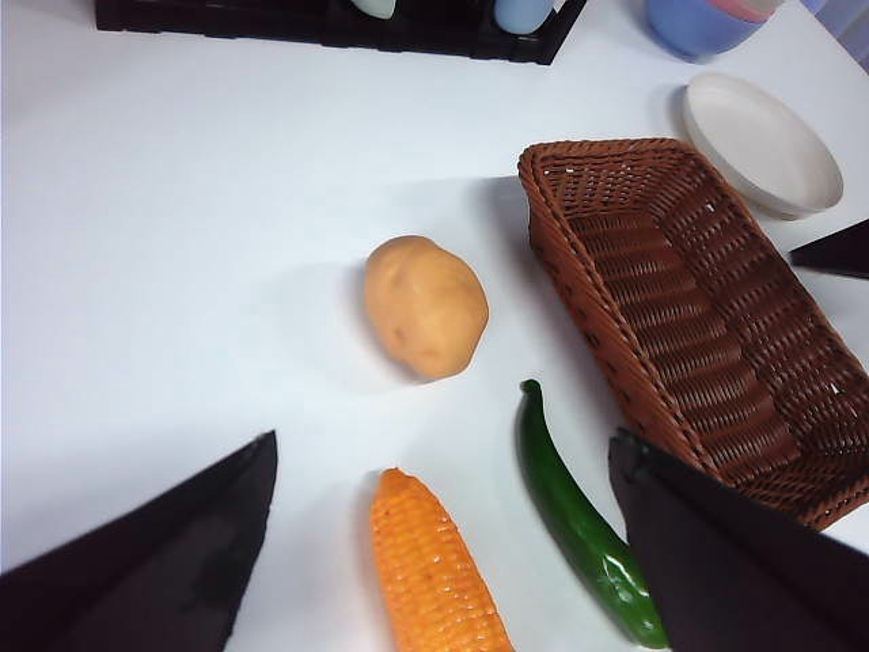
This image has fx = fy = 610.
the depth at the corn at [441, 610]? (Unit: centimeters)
26.2 cm
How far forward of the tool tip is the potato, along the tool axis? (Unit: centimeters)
19.5 cm
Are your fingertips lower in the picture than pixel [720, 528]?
No
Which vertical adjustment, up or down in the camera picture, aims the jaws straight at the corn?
Down
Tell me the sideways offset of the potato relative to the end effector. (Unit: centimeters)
Left: 0.9 cm
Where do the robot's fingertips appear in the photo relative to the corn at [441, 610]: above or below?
Above
